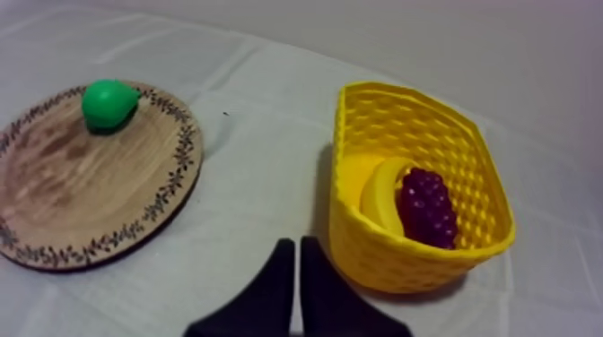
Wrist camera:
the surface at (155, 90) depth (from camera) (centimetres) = 45.2
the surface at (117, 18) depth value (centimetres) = 60.4
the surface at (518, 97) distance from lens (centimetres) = 58.2
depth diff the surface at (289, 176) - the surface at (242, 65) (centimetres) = -14.4
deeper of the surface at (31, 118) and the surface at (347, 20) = surface at (347, 20)
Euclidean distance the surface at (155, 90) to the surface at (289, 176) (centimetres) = 23.4
